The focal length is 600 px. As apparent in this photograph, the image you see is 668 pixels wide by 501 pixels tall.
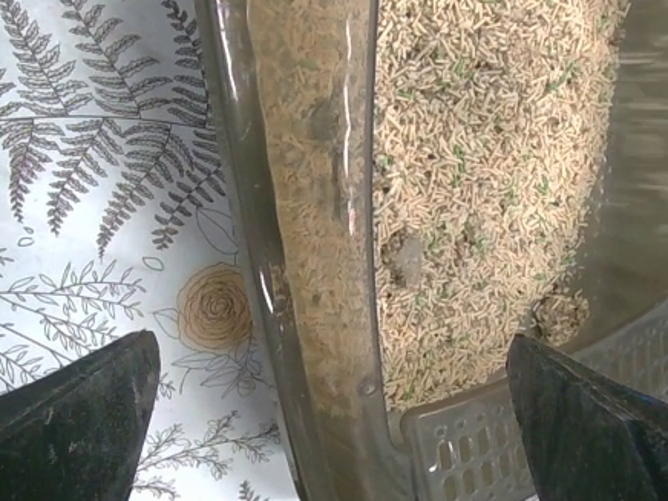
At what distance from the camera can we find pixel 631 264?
1.231 ft

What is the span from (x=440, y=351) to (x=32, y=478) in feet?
0.825

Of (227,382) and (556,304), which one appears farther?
(556,304)

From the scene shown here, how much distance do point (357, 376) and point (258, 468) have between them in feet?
0.410

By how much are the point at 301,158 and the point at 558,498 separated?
0.103 meters

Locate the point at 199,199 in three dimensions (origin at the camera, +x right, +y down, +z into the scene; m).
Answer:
(-0.053, -0.020, 0.241)

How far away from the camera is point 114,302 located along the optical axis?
0.234 m

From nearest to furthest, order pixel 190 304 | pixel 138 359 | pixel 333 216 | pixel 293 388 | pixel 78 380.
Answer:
pixel 78 380 → pixel 138 359 → pixel 333 216 → pixel 293 388 → pixel 190 304

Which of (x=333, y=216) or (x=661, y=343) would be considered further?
(x=661, y=343)

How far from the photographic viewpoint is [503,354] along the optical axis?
34.9 cm

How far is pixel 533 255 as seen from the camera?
0.335m

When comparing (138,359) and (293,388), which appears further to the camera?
(293,388)

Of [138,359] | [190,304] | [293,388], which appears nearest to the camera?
[138,359]

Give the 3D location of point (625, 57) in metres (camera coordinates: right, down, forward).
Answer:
(0.158, -0.104, 0.326)

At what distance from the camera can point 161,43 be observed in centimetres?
22.1

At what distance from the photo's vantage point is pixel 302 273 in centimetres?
17.8

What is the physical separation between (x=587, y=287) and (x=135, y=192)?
0.273 m

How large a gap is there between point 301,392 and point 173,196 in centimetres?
9.3

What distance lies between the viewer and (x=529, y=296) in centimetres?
34.4

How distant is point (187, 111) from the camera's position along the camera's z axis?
231mm

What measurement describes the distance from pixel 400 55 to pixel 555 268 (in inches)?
6.54

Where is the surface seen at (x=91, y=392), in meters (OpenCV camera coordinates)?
(-0.045, 0.026, 0.109)

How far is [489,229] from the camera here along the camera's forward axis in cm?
30.7
